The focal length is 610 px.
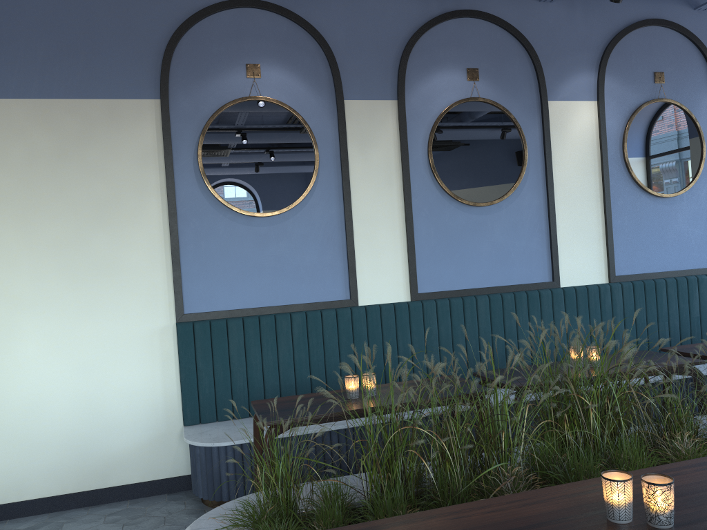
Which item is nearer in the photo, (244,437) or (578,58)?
(244,437)

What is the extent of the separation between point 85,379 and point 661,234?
186 inches

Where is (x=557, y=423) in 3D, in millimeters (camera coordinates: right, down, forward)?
(922, 716, 2766)

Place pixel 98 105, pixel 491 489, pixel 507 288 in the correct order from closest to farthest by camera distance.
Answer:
1. pixel 491 489
2. pixel 98 105
3. pixel 507 288

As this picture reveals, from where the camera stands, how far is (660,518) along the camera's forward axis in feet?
5.17

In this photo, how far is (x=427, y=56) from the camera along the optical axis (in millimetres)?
4713

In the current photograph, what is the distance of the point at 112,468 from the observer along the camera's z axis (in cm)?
407

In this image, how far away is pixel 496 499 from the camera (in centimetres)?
184

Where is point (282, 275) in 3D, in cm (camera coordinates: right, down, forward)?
(-51, 8, 440)

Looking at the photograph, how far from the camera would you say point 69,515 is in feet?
12.7

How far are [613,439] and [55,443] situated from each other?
132 inches

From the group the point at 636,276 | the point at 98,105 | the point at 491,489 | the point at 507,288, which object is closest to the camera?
the point at 491,489

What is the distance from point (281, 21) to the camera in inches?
174

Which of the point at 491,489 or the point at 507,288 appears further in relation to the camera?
the point at 507,288

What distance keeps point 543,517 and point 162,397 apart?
3079mm

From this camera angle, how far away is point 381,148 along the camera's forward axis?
461 cm

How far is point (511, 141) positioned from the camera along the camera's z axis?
16.1 ft

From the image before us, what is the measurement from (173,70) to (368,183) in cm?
157

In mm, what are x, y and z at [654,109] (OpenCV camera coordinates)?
(2597, -1341, 5275)

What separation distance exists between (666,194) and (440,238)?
2145 millimetres

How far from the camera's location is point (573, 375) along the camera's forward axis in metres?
2.64

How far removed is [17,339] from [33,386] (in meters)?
0.32

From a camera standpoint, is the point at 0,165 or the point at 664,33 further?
the point at 664,33
